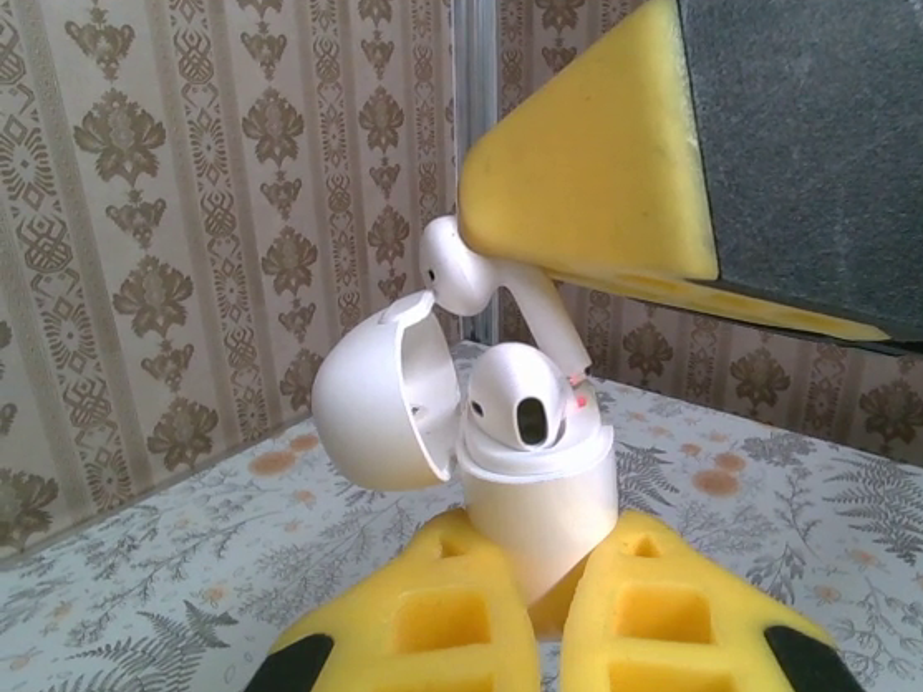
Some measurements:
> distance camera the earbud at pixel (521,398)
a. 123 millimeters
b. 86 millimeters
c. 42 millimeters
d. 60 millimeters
b
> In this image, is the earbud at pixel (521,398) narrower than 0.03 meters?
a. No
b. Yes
b
